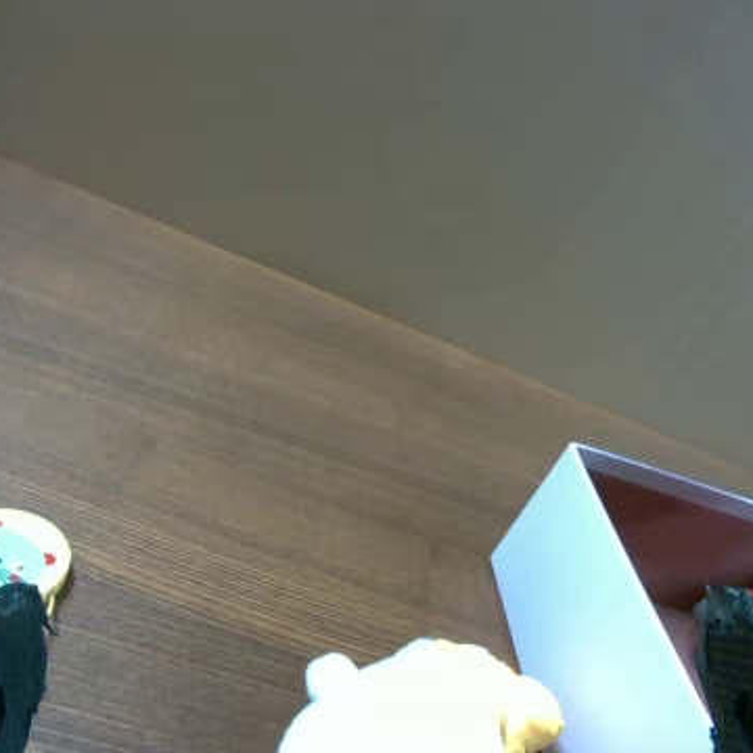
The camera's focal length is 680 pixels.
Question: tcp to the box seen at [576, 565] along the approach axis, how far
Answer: Around 17.3 centimeters forward.

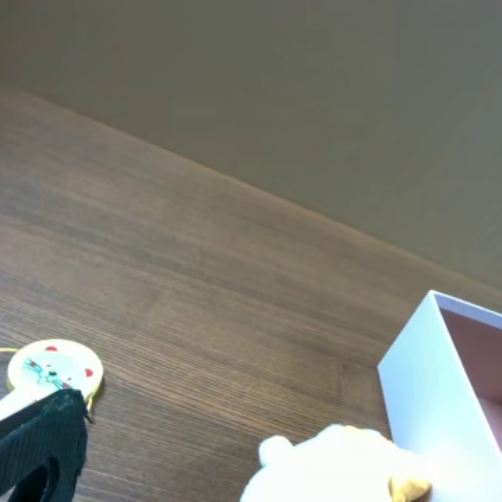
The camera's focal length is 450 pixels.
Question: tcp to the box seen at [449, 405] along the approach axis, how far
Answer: Around 14.2 centimeters forward.

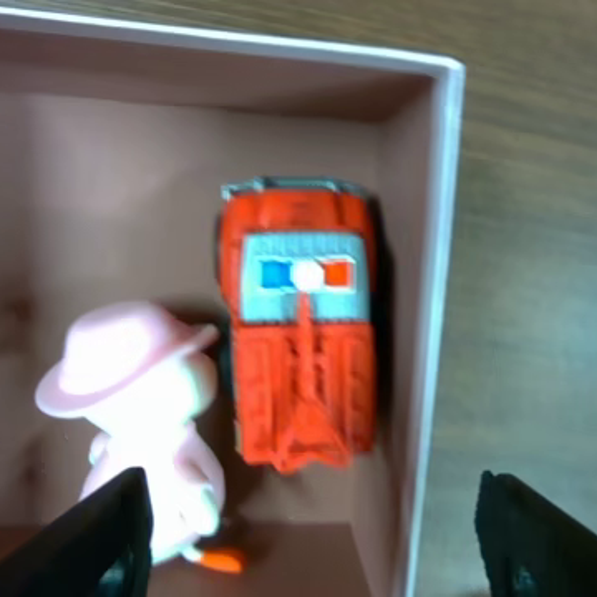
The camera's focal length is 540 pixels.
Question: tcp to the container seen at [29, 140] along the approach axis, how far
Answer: Around 15.0 centimeters forward.

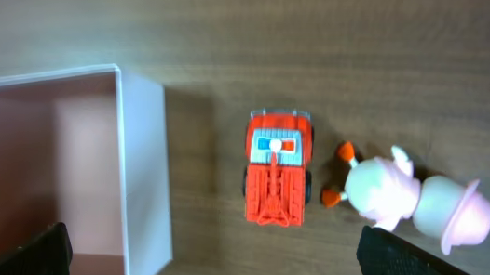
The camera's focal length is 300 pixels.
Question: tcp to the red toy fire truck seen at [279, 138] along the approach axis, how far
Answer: Around 14.1 centimeters forward.

